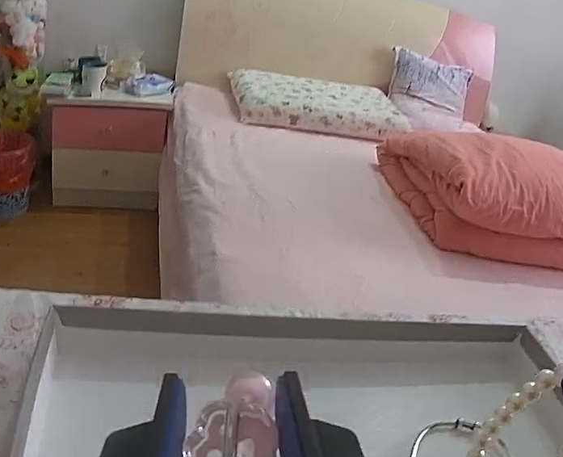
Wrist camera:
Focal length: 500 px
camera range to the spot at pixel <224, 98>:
1.90 m.
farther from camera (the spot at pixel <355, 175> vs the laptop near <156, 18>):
Not in view.
